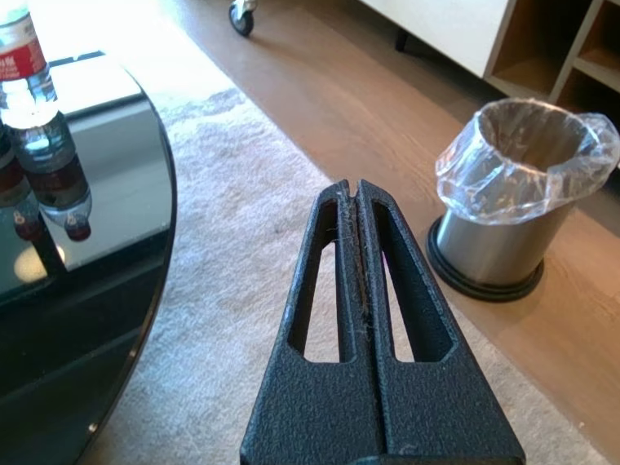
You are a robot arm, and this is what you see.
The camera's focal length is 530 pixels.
Comparing how far pixel (560, 81) and pixel (344, 46) are from the camera, the nearer is pixel (560, 81).
Comparing how far pixel (185, 59) and pixel (148, 387) are from the camera, the nearer is pixel (148, 387).
Comparing how far pixel (148, 431) and pixel (498, 256) are from the camera, the nearer is pixel (148, 431).
The distance of pixel (498, 256) from pixel (608, 6) is about 21.5 inches.
A string stretched from pixel (344, 46) to pixel (148, 431) would measure 48.9 inches.
The depth of pixel (608, 6) is 40.6 inches.
